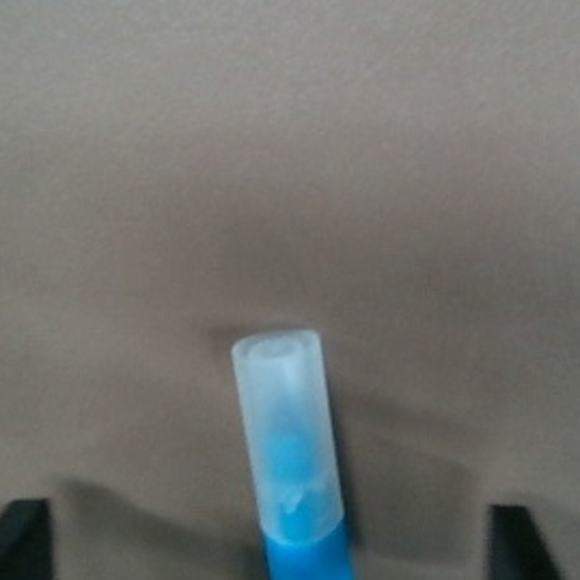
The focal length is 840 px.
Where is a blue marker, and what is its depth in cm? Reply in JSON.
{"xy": [302, 561], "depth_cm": 15.1}
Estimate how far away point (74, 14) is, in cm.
14.1
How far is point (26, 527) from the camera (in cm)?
14.0
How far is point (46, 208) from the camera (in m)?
0.149
